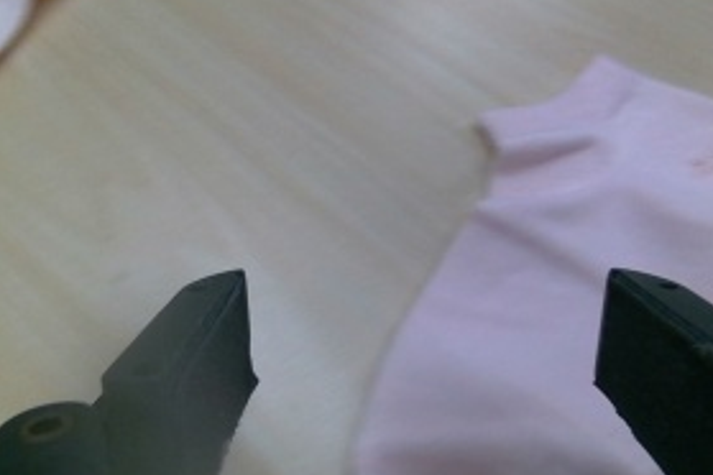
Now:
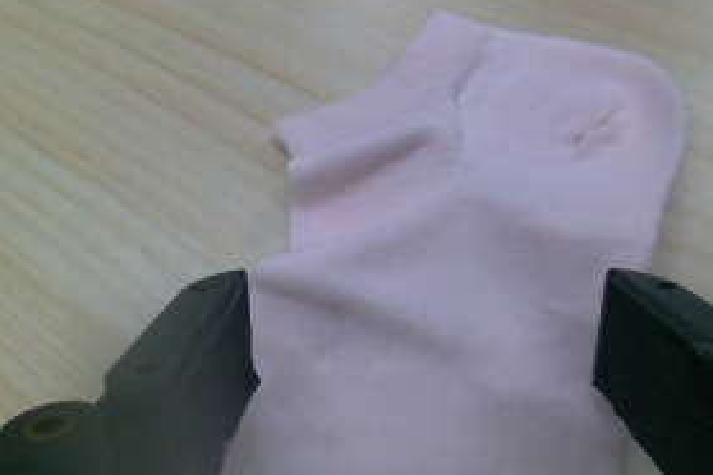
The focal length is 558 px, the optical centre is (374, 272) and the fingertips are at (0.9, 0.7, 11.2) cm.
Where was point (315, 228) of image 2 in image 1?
[508, 189]
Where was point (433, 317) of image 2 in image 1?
[595, 261]
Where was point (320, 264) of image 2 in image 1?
[517, 212]
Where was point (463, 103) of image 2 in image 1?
[618, 124]
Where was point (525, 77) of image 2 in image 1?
[663, 114]
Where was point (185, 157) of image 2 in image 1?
[408, 124]
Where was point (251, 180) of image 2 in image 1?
[456, 149]
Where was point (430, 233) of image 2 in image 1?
[592, 207]
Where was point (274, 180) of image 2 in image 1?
[473, 153]
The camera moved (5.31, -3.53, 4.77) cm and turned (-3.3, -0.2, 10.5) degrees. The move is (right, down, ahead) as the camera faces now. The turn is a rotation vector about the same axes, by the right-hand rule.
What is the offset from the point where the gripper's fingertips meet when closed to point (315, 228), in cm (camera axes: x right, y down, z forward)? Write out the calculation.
Match in image 1: (508, 189)
Lens distortion: small
With the camera's turn undone = (508, 189) rotated by (3.3, 0.2, -10.5) degrees = (491, 132)
Shift in x = 491 - 315 = 176 px
Pixels from centre = 491 - 374 = 117 px
Depth = (focal length * move right - pixels from centre * move ahead) / shift = (558 * 5.31 - 117 * 4.77) / 176 = (2962.98 - 558.09) / 176 = 2404.89 / 176 = 13.7 cm
Right of the camera = (x - centre x) * depth / focal length = (315 - 374) * 13.7 / 558 = -1.4 cm
Down from the camera = (y - centre y) * depth / focal length = (228 - 272) * 13.7 / 558 = -1.1 cm
Offset = (right, down, depth) - fingertips = (-1.4, -1.1, 13.7) - (0.9, 0.7, 11.2) = (-2.3, -1.8, 2.5) cm
Is that point where the fingertips would close? no
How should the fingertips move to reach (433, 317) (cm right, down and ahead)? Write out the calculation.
Match in image 1: (595, 261)
Lens distortion: small
With the camera's turn undone = (595, 261) rotated by (3.3, 0.2, -10.5) degrees = (590, 188)
Shift in x = 590 - 433 = 157 px
Pixels from centre = 590 - 374 = 216 px
Depth = (focal length * move right - pixels from centre * move ahead) / shift = (558 * 5.31 - 216 * 4.77) / 157 = (2962.98 - 1030.32) / 157 = 1932.66 / 157 = 12.3 cm
Right of the camera = (x - centre x) * depth / focal length = (433 - 374) * 12.3 / 558 = 1.3 cm
Down from the camera = (y - centre y) * depth / focal length = (317 - 272) * 12.3 / 558 = 1.0 cm
Offset = (right, down, depth) - fingertips = (1.3, 1.0, 12.3) - (0.9, 0.7, 11.2) = (0.4, 0.3, 1.1) cm
Is that point where the fingertips would close? maybe
